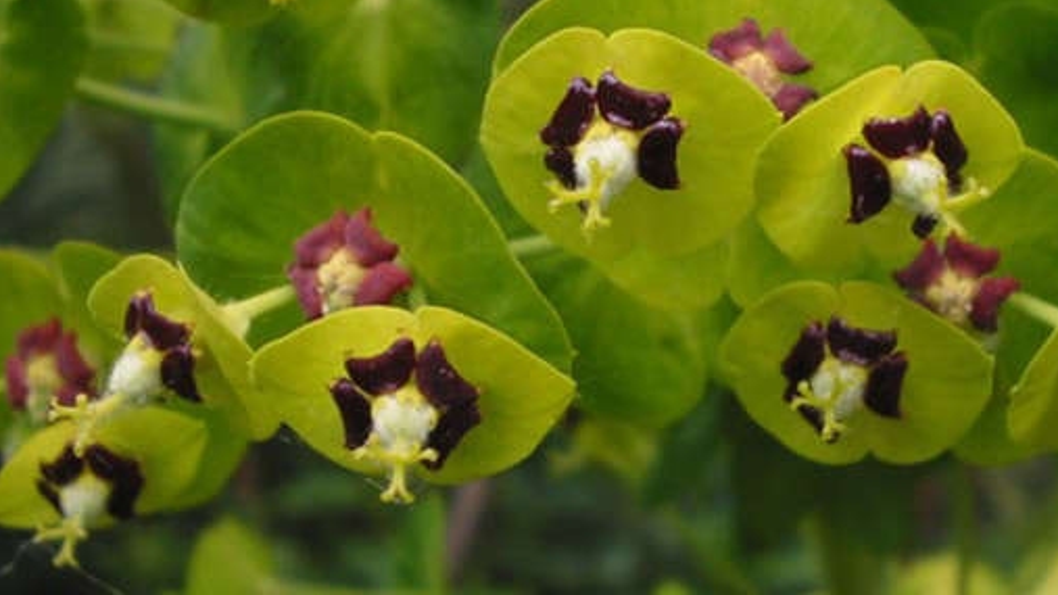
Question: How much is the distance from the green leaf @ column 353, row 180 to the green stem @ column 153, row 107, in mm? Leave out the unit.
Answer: 33

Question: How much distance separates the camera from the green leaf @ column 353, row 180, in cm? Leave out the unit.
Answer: 16.8

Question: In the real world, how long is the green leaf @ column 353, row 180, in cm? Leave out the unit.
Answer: 2.0

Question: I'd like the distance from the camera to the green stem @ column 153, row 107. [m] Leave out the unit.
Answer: 0.197

